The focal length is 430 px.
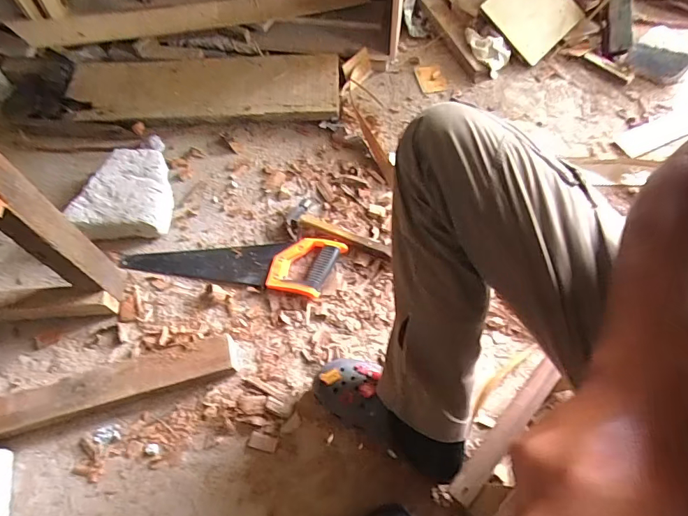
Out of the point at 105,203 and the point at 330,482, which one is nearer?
the point at 330,482

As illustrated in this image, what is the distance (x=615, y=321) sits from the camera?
10.75 inches

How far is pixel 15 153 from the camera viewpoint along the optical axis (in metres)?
0.971

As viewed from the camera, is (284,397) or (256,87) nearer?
(284,397)

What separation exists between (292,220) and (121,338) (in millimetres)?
376

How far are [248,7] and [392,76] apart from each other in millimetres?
426

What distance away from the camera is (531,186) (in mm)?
445

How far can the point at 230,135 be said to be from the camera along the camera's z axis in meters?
0.991

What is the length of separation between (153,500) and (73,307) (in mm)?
347

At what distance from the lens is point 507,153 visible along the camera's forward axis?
451mm

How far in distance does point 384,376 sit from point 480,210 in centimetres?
28.0

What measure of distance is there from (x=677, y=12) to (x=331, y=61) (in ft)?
3.115

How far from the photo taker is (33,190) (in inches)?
22.91

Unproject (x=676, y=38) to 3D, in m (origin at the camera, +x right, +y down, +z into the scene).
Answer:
(0.840, -0.555, 1.048)

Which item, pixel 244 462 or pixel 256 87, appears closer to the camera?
pixel 244 462

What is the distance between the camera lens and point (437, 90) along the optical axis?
1.081 metres

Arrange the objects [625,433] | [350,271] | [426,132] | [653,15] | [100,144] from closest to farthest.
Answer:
[625,433] < [426,132] < [350,271] < [100,144] < [653,15]

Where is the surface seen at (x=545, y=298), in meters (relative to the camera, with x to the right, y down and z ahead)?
(0.204, 0.041, 0.428)

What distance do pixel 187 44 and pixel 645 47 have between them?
1.154 m

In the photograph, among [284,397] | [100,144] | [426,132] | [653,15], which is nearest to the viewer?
[426,132]

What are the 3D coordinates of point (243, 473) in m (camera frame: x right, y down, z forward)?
(-0.155, 0.333, 0.669)

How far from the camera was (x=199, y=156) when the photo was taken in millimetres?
977

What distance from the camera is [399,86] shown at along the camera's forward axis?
107.4cm
